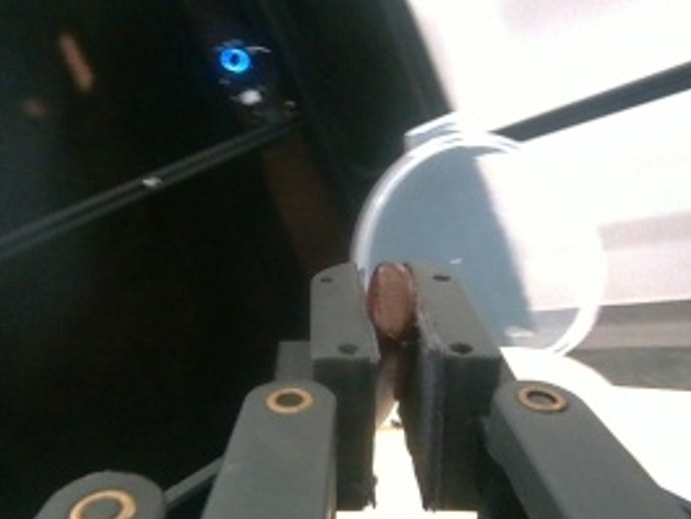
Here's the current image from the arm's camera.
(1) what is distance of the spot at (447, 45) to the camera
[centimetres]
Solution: 169.4 centimetres.
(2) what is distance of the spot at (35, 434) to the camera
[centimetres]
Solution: 114.0 centimetres.
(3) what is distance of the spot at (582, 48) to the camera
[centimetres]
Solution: 151.7 centimetres.
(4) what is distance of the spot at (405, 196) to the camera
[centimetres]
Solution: 35.4 centimetres.
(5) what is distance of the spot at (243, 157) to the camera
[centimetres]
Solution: 149.8 centimetres.
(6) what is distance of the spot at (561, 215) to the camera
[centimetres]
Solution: 27.3 centimetres.
